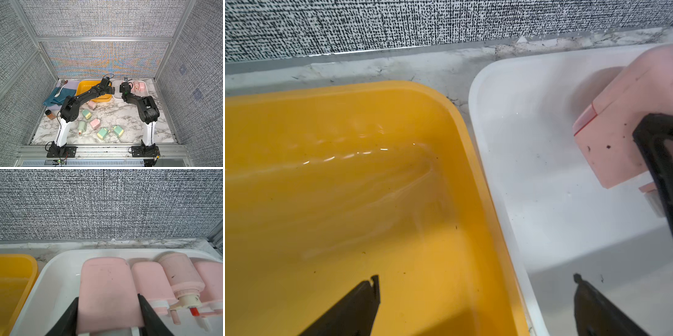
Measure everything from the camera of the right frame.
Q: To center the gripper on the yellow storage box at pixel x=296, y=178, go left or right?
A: Left.
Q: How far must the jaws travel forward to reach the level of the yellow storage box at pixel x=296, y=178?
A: Roughly 4.1 inches.
